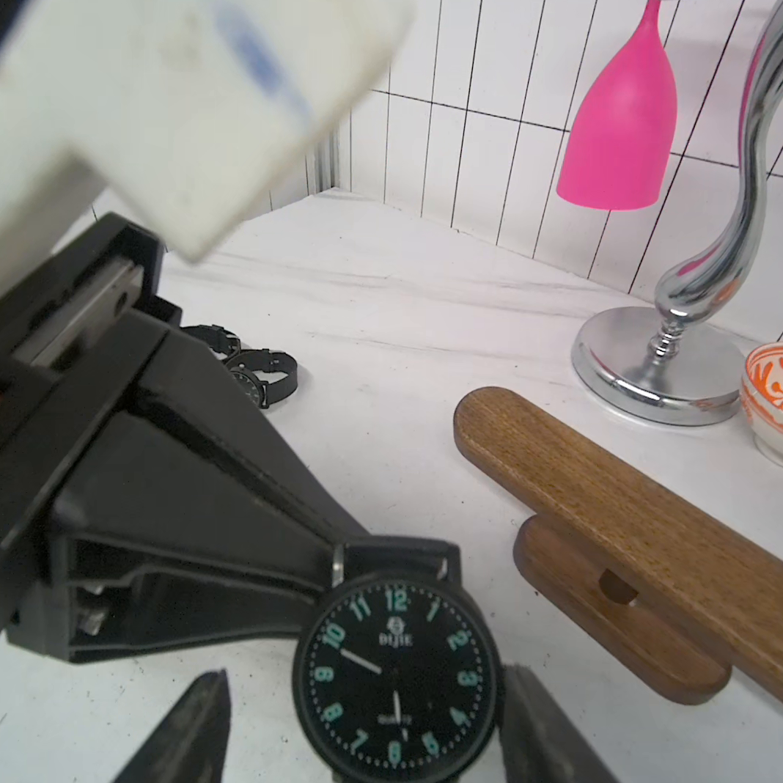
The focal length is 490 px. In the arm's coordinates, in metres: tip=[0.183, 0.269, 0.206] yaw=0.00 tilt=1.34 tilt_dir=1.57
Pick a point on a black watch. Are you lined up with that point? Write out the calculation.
Black watch: at (395, 673)
Going straight down, the gripper lands at: (361, 699)
Offset right in the picture: about 0.006 m
Offset up in the picture: about 0.000 m
Picture right, in the arm's axes = (cos(yaw), sin(yaw)) = (cos(0.00), sin(0.00)) = (1.000, 0.000)
Picture up, in the arm's axes = (-sin(yaw), cos(yaw)) = (0.000, 1.000)
Move = offset right * picture right + offset up * picture up = 0.006 * (1.000, 0.000) + 0.000 * (0.000, 1.000) = (0.006, 0.000) m
Goal = tip + move = (0.183, 0.269) + (0.006, 0.000) = (0.189, 0.269) m
Length of the move = sqrt(0.006^2 + 0.000^2) = 0.006 m
Lined up (within 0.02 m)? 0.006 < 0.02, so yes
